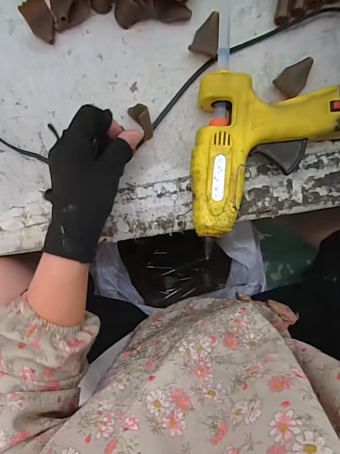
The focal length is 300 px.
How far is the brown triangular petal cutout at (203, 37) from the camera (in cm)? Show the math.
Endpoints: (214, 10), (201, 55)
Real size ~ 4.7 cm
Size in the image = sqrt((214 - 201)**2 + (55 - 10)**2) = 47 px
Distance = focal length * real size / size in the image = 300 * 4.7 / 47 = 30.0 cm
